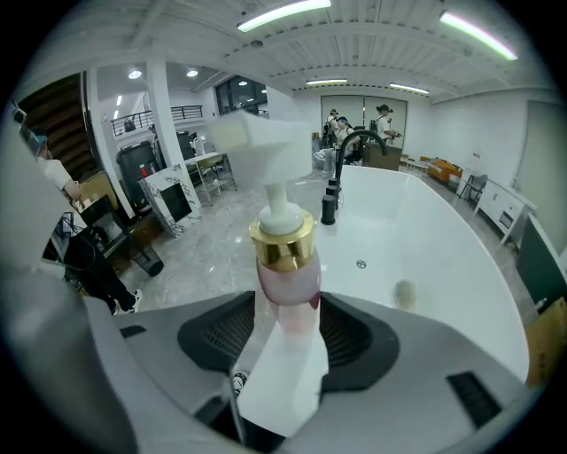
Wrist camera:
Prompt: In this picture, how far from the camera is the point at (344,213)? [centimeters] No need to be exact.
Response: 125 cm.

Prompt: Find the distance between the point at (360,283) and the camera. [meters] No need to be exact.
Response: 0.69 m.

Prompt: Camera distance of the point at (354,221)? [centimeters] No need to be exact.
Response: 116 cm.

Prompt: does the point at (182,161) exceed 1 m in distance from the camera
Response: Yes.

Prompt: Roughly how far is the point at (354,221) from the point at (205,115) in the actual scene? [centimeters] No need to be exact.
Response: 1007 cm.

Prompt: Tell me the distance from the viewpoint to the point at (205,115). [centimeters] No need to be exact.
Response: 611 cm.

